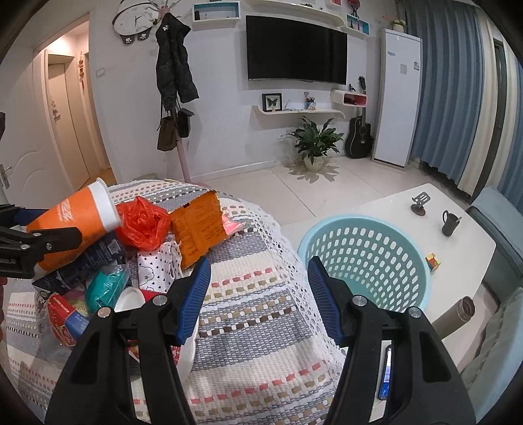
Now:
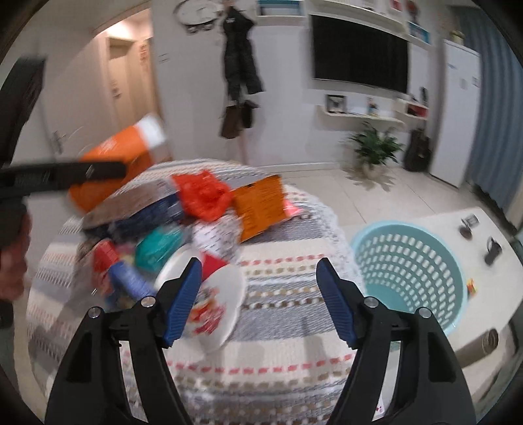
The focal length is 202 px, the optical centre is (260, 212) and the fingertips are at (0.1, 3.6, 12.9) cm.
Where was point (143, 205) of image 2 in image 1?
[84, 247]
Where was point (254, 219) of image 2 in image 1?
[194, 242]
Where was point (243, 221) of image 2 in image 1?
[184, 246]
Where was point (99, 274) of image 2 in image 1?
[59, 327]
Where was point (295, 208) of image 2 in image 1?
[234, 224]
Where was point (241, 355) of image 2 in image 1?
[211, 383]
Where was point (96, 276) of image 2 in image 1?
[56, 329]
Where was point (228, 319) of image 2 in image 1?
[188, 353]
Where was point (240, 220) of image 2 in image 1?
[180, 246]
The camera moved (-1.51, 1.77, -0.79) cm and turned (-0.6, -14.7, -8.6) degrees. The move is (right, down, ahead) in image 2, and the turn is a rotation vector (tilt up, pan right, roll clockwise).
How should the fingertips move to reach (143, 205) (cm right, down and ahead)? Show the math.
Match in image 1: (84, 247)
Lens distortion: too large to triangulate
Depth by eye: about 20.2 cm
Right of the camera: about -13.3 cm
Down from the camera: about -0.8 cm
From the fingertips = (right, down, depth) - fingertips = (-13.3, -0.8, 20.2) - (0.1, 3.6, 12.9) = (-13.4, -4.4, 7.3) cm
Would the fingertips close on that exact spot? no
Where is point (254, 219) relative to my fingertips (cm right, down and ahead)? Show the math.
Match in image 1: (194, 242)
Lens distortion: too large to triangulate
Depth by eye: about 25.8 cm
Right of the camera = (x - centre x) * depth / focal length = (254 - 260) * 25.8 / 202 = -0.8 cm
Down from the camera = (y - centre y) * depth / focal length = (219 - 212) * 25.8 / 202 = 0.9 cm
From the fingertips = (right, down, depth) - fingertips = (-0.8, 0.9, 25.8) - (0.1, 3.6, 12.9) = (-0.9, -2.7, 12.9) cm
Would the fingertips close on that exact spot? no
